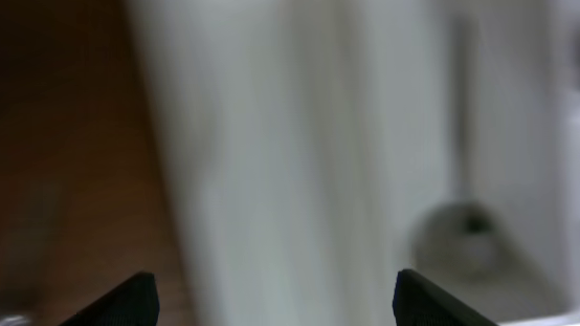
How far is the spot at pixel (375, 245) from me, looking through this camera? A rough figure will do. -> 214 mm.
Determine the distance from the spot at pixel (238, 192) to the spot at pixel (449, 281). A rough figure will do. -> 143 mm.
Roughly how far is the spot at pixel (56, 103) from the spot at pixel (74, 12) in the actual scene? A rough figure will do. -> 59 mm.
Calculate the distance from the spot at pixel (375, 245) to the spot at pixel (67, 215). A rough figure will do. -> 205 mm.
Estimate the camera's range to the spot at pixel (74, 12). A rough figure will do. -> 210 mm.
How far into the scene is the spot at pixel (67, 215), counting from the camera? A rough figure will do. -> 223 mm.
The spot at pixel (238, 192) — depth? A rough figure will do. -> 215 mm.
Say the depth of the spot at pixel (449, 281). A rough figure will do. -> 212 mm.
